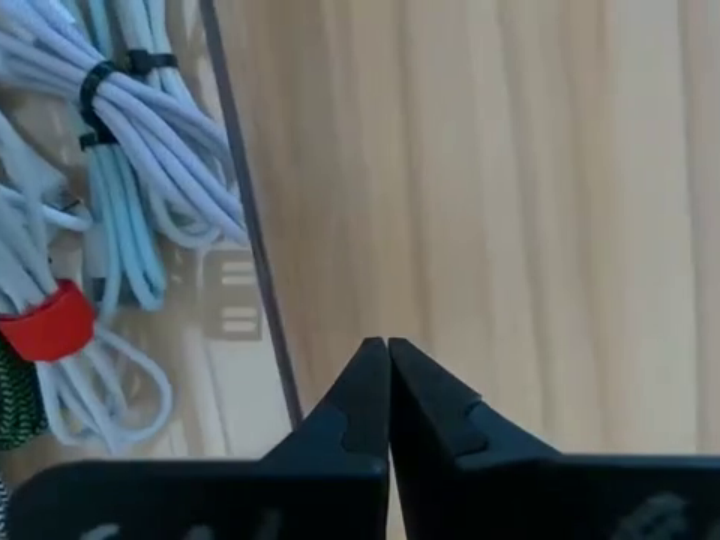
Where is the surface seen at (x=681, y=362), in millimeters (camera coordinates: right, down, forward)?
(118, 34, 181)

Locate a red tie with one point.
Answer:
(44, 321)

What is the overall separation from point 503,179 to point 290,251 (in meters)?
0.078

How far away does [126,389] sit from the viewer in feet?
0.563

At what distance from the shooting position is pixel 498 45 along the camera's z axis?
165 mm

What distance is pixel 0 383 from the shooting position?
0.500 ft

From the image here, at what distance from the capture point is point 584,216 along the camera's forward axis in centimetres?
17.3

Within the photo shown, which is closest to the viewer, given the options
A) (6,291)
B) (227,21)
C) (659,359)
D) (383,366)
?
(383,366)

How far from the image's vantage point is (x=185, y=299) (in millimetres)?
170

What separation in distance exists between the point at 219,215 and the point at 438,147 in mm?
77

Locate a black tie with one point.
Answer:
(95, 90)

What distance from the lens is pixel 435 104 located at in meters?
0.166

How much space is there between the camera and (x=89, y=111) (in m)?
0.140

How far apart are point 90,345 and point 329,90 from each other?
0.115 metres

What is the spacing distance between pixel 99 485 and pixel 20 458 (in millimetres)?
178

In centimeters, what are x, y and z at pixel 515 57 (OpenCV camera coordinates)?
(5.2, -7.2, 16.6)

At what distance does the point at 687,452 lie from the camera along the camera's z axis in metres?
0.186

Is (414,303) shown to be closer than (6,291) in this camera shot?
No

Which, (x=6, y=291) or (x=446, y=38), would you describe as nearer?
(x=6, y=291)
